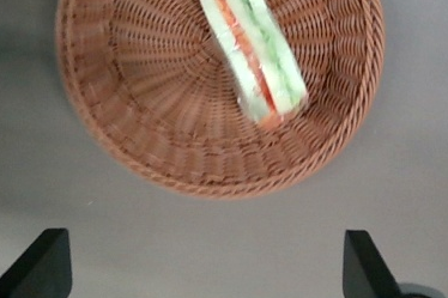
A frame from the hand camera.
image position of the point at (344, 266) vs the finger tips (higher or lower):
lower
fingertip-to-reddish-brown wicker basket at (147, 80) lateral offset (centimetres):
8.5 left
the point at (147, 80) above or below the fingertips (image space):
above
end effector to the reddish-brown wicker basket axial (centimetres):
31.4
